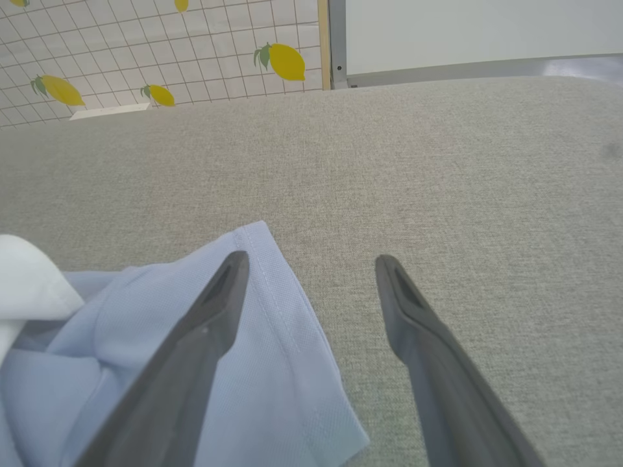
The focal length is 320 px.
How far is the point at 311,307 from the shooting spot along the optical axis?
0.518ft

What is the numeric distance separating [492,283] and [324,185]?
11.6 centimetres

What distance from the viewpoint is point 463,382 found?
6.4cm

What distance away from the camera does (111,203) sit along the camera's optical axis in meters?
0.23

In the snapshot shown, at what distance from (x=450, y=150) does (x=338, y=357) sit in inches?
6.92

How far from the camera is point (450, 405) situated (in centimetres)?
6.2

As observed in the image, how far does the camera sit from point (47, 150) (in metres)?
0.29

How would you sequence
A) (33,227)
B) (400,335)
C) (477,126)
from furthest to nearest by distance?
(477,126)
(33,227)
(400,335)

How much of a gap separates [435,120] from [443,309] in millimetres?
177

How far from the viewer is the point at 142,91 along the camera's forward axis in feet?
2.64

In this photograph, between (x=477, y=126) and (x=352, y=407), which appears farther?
(x=477, y=126)

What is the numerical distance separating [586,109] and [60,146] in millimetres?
480

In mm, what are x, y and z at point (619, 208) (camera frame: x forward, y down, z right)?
(196, -15, 190)

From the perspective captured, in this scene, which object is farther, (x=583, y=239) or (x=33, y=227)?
(x=33, y=227)

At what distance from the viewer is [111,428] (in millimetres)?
53

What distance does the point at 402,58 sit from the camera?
0.94m

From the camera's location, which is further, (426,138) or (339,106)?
(339,106)

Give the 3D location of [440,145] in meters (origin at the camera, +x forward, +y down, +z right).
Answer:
(0.245, -0.066, 0.098)

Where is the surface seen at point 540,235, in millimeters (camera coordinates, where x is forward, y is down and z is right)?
(184, 1, 131)

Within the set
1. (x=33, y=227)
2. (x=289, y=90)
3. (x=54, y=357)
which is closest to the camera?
(x=54, y=357)

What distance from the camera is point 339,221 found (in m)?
0.20

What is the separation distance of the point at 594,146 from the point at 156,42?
0.83 metres

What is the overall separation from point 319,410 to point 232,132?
235 millimetres
